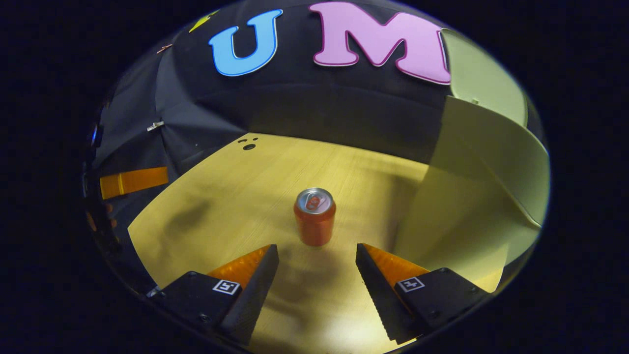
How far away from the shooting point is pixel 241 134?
757 mm

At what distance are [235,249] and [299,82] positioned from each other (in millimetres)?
532

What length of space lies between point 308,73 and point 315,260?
1.735ft

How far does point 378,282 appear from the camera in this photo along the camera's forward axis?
7.8 centimetres

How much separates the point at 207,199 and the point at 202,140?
567mm

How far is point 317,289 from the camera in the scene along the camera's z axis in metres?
0.207

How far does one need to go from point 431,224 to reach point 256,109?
2.235 feet

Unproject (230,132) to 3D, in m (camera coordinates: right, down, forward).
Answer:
(-0.458, -0.308, 0.736)

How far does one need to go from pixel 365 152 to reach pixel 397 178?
0.170 metres

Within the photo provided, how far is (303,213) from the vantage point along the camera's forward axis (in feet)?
0.690

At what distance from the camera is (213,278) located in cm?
6.5

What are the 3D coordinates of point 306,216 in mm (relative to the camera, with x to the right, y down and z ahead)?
(-11, 52, 209)

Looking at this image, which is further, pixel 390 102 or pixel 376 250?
pixel 390 102

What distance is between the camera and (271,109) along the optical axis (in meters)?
0.540

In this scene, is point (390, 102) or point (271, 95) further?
point (271, 95)

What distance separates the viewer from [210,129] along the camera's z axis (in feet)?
2.237

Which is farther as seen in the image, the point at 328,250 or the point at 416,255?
the point at 328,250

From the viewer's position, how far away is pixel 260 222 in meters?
0.327

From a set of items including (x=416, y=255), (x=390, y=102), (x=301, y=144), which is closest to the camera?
(x=416, y=255)

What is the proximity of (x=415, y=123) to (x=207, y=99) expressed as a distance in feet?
2.837

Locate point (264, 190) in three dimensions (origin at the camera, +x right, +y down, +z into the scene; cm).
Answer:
(-13.4, 2.5, 41.3)

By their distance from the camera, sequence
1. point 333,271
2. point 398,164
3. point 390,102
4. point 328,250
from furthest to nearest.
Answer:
1. point 398,164
2. point 390,102
3. point 328,250
4. point 333,271

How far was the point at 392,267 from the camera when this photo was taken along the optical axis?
0.091 m
